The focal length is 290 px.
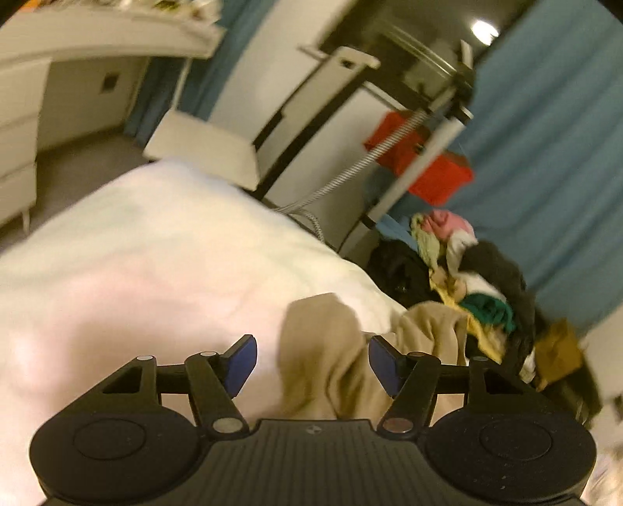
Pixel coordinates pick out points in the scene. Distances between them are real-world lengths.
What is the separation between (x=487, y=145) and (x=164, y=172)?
1.23 metres

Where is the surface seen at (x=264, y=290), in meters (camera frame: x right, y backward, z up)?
(-0.049, -0.269, -0.020)

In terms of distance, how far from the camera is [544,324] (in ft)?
4.13

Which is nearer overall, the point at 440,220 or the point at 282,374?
the point at 282,374

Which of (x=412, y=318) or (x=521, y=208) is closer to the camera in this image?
(x=412, y=318)

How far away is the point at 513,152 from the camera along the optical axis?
0.97 metres

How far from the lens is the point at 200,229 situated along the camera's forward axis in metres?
0.27

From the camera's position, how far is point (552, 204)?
39.16 inches

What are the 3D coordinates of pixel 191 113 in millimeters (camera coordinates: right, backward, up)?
(-637, -1223, 791)

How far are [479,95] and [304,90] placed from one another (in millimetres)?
720

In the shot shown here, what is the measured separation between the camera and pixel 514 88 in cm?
81.2

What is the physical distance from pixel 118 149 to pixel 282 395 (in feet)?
5.12

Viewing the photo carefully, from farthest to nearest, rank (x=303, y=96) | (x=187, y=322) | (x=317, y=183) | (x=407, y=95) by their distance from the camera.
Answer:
(x=317, y=183) → (x=407, y=95) → (x=303, y=96) → (x=187, y=322)

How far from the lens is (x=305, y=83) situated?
929 millimetres

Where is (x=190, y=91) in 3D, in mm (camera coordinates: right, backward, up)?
(-621, -1138, 881)

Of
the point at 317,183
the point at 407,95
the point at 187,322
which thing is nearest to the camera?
the point at 187,322

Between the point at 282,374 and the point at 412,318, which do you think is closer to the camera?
the point at 282,374

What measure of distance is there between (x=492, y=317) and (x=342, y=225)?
0.83m

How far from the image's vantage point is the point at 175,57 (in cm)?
98.7

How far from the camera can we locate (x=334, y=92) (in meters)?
0.73

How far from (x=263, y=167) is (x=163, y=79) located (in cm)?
82.0

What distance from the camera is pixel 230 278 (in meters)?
0.25

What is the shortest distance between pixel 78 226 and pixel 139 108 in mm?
1457
